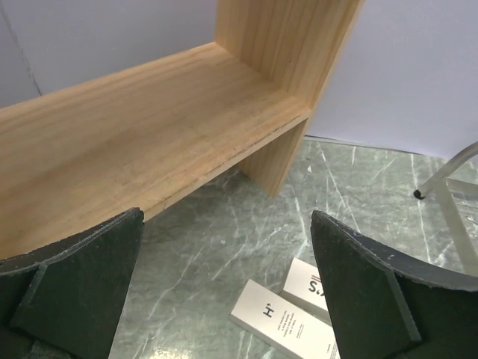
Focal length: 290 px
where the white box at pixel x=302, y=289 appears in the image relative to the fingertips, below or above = below
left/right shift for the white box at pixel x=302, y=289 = 0.10 meters right
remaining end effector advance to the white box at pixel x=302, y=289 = 0.07 meters
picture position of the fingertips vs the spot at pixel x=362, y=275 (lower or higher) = higher
